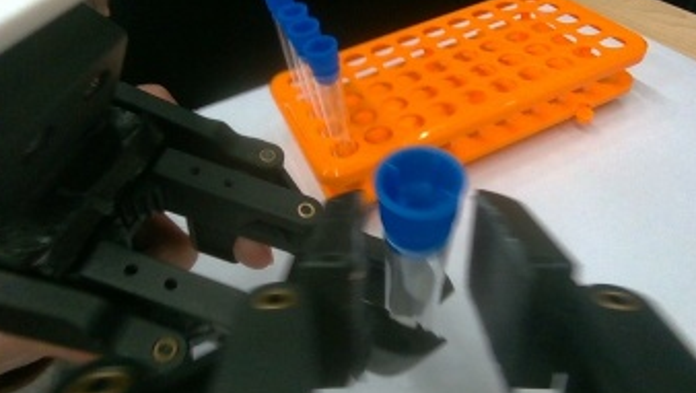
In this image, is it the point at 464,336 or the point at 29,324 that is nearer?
the point at 29,324

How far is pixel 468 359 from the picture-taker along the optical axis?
21.7cm

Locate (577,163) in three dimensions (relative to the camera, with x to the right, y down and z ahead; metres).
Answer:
(0.154, -0.022, 0.291)

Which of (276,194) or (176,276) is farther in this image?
(276,194)

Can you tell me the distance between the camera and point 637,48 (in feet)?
0.942

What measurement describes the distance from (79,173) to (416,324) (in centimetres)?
10.3

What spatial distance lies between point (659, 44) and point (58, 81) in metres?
0.429

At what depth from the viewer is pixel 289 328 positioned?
6.1 centimetres

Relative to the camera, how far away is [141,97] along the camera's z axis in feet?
0.475

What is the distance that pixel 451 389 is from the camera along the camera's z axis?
20.9 cm

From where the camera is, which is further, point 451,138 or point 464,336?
point 451,138

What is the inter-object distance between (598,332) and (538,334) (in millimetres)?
14

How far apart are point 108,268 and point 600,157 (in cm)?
29.2

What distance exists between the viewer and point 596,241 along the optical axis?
0.815 ft

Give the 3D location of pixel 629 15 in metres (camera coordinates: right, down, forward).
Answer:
(0.285, -0.184, 0.437)

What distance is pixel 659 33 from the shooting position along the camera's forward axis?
40.7 centimetres

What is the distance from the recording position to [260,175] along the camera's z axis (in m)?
0.147

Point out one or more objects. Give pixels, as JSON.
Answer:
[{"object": "blue cap", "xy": [416, 198]}]
